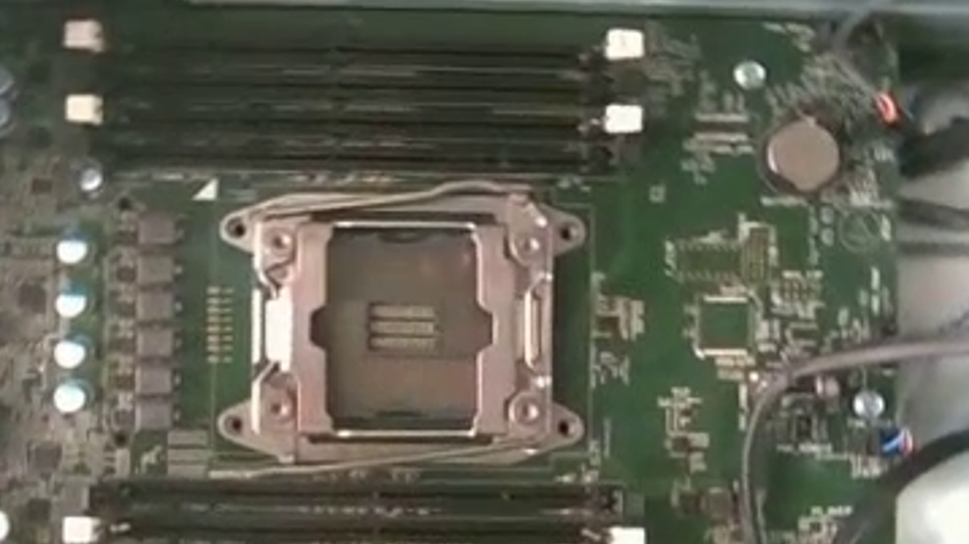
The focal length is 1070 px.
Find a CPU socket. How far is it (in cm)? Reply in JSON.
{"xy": [401, 304], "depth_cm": 30.4}
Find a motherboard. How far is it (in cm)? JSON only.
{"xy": [331, 342], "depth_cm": 30.2}
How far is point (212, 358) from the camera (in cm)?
30.5
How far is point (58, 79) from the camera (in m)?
0.305
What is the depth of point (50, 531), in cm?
30.4
